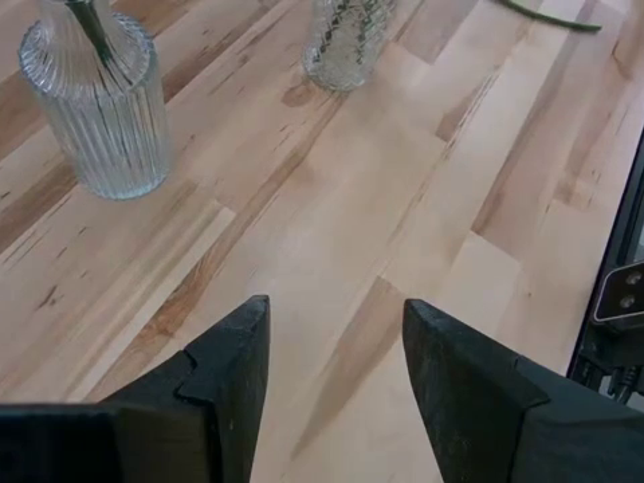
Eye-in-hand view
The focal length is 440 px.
The spot at pixel (141, 185) sits 25.0 centimetres from the camera.
The camera's distance to the spot at pixel (526, 385) comes out to 6.5 centimetres.
From where the picture was taken, the spot at pixel (252, 22) is about 33.7 centimetres away.
The range offset of the spot at pixel (260, 181) beyond the spot at pixel (47, 250) is 4.9 centimetres.
Looking through the camera, the spot at pixel (368, 106) is about 32.8 centimetres away.
The spot at pixel (173, 179) sits 26.8 centimetres from the camera.
Taking depth into account, the spot at pixel (260, 181) and the spot at pixel (252, 22) are 14.4 centimetres apart.
